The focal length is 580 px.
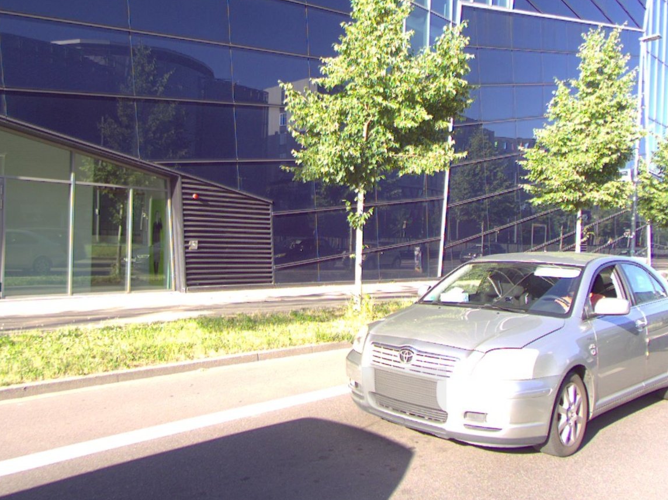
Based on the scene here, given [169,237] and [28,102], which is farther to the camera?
[169,237]

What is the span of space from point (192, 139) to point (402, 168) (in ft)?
16.7

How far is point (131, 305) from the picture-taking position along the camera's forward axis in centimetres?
1037

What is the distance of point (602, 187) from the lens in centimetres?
1829

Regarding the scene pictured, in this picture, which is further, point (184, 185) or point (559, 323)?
point (184, 185)

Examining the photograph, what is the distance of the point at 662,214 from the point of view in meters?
25.2

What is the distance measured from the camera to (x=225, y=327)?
29.0 feet

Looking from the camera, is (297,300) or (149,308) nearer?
(149,308)

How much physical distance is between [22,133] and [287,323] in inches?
249

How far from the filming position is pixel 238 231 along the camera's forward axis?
46.4ft

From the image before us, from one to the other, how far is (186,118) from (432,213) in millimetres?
10098

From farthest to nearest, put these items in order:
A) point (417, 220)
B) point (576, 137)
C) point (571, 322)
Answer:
point (417, 220) > point (576, 137) > point (571, 322)

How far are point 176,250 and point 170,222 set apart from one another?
0.64 m

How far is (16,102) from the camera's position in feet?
33.3

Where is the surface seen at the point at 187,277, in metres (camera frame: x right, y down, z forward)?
(-3.42, 0.61, 13.19)

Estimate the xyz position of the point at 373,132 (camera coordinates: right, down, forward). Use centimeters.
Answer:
(71, -212, 1095)

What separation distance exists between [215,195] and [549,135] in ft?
34.5

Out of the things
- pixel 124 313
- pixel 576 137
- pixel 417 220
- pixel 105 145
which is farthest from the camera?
pixel 417 220

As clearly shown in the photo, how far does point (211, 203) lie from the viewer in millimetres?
13591

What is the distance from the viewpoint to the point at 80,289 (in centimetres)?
1231

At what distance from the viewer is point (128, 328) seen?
26.8ft

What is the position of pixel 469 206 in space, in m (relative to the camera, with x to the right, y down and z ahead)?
(4.83, -1.54, 21.94)

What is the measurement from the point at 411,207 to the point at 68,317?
1269 centimetres
